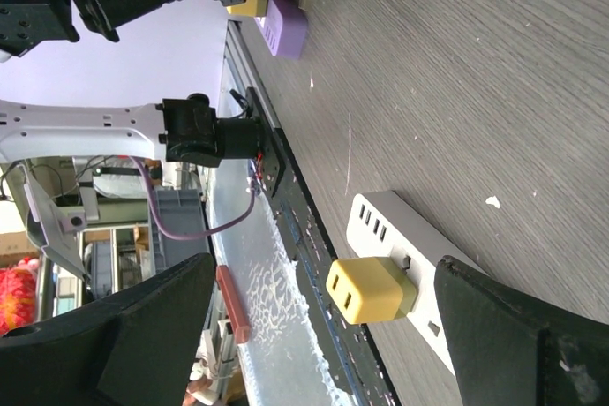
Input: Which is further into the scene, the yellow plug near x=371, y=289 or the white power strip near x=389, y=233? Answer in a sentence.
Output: Of the yellow plug near x=371, y=289 and the white power strip near x=389, y=233, the one farther from the camera is the white power strip.
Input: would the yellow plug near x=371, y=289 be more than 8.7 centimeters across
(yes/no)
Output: No.
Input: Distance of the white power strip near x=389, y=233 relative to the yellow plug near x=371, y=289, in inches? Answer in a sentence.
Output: The 3D distance between the yellow plug near x=371, y=289 and the white power strip near x=389, y=233 comes to 2.1 inches.
